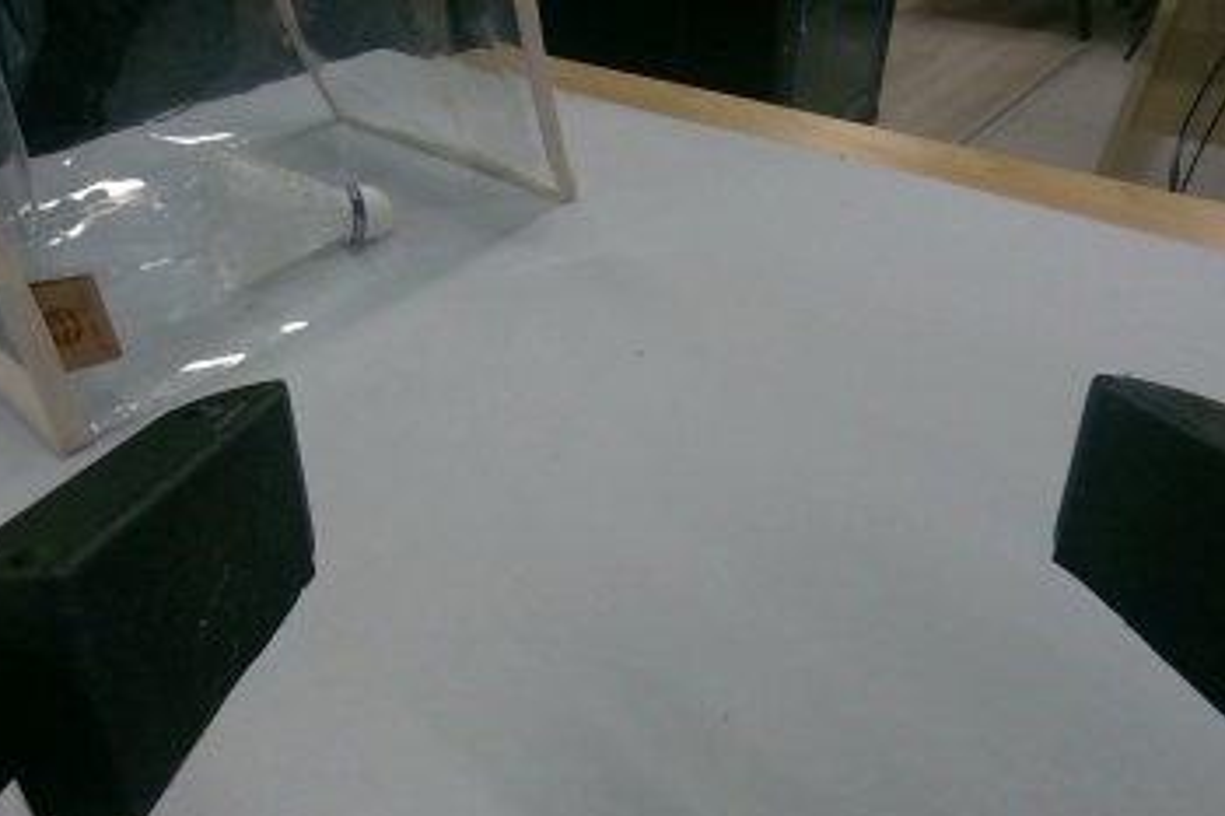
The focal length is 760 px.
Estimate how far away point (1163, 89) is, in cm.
123.2
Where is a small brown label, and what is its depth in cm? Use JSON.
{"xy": [71, 302], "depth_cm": 24.4}
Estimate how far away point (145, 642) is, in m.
0.061
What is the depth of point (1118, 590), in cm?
8.3
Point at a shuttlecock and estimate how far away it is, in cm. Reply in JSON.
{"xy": [288, 218], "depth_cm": 36.8}
